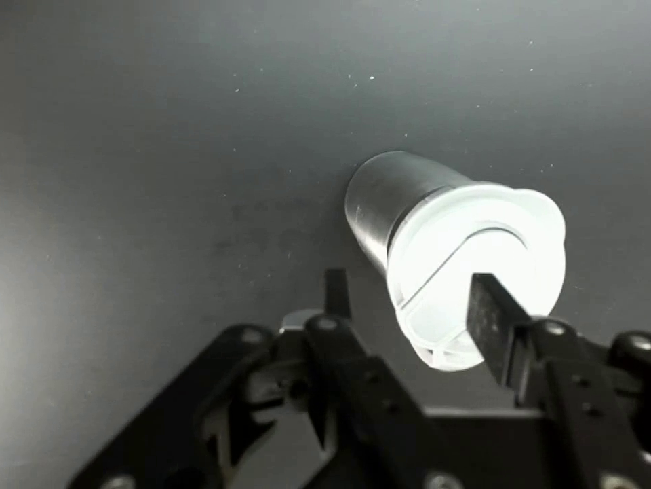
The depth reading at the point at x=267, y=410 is 118 millimeters.
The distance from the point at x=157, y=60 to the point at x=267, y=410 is 403 millimeters.
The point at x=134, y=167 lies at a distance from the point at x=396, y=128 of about 245 millimeters.
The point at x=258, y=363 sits 110 millimeters from the camera.
